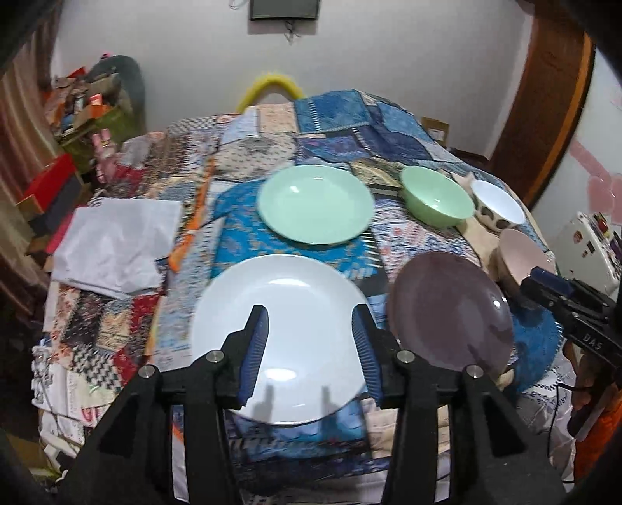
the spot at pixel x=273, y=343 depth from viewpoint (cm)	23.2
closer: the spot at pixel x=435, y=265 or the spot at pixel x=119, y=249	spot at pixel x=435, y=265
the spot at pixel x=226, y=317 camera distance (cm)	23.6
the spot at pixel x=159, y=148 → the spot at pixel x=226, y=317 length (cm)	85.2
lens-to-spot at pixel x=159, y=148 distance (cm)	73.2
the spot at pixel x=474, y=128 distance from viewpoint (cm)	160.4
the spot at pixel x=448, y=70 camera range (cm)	118.4
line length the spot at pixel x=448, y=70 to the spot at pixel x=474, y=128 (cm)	67.2
